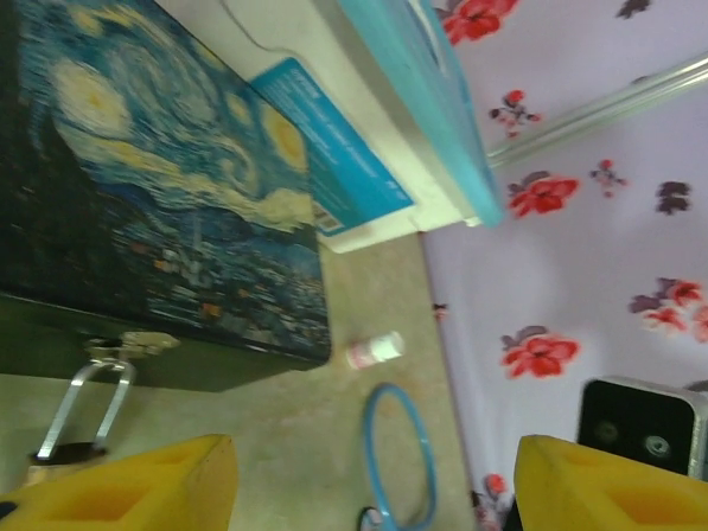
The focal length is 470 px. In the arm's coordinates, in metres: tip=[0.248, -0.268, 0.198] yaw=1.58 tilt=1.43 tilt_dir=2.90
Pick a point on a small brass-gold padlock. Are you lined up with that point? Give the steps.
Small brass-gold padlock: pixel (64, 453)
Spot straight below the gripper: (70, 503)
Offset right in the picture: about 0.021 m
Offset up in the picture: about 0.035 m
Picture right, in the arm's axes = (cos(yaw), sin(yaw)) = (cos(1.58), sin(1.58)) = (-0.009, 1.000)
Picture up, in the arm's axes = (-sin(yaw), cos(yaw)) = (-1.000, -0.009)
Move = offset right * picture right + offset up * picture up = 0.021 * (-0.009, 1.000) + 0.035 * (-1.000, -0.009) = (-0.035, 0.021) m
Target = tip + move = (0.248, -0.268) + (-0.035, 0.021) = (0.213, -0.247) m
Length of the move = sqrt((-0.035)^2 + 0.021^2) = 0.041 m
Lined up (within 0.02 m)? 0.041 >= 0.02, so no
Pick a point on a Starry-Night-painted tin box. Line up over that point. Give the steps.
Starry-Night-painted tin box: pixel (145, 202)
Spot straight below the gripper: (70, 503)
Offset right in the picture: about -0.026 m (measured in the arm's xy plane; from this camera angle, the point appears right of the landing spot)
Offset up in the picture: about 0.109 m
Picture right, in the arm's axes = (cos(yaw), sin(yaw)) = (cos(1.58), sin(1.58)) = (-0.009, 1.000)
Picture up, in the arm's axes = (-sin(yaw), cos(yaw)) = (-1.000, -0.009)
Move = offset right * picture right + offset up * picture up = -0.026 * (-0.009, 1.000) + 0.109 * (-1.000, -0.009) = (-0.109, -0.027) m
Target = tip + move = (0.248, -0.268) + (-0.109, -0.027) = (0.139, -0.295) m
Length of the move = sqrt((-0.109)^2 + (-0.027)^2) = 0.112 m
Already lined up (within 0.02 m)? 0.112 >= 0.02, so no
